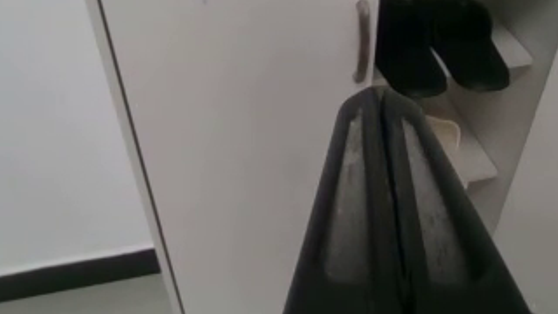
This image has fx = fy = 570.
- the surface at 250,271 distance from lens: 81.9 cm.
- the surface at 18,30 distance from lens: 83.2 cm.
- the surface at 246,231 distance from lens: 75.4 cm.
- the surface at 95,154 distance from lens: 100.5 cm.
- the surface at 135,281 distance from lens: 122.8 cm.
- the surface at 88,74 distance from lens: 89.4 cm.
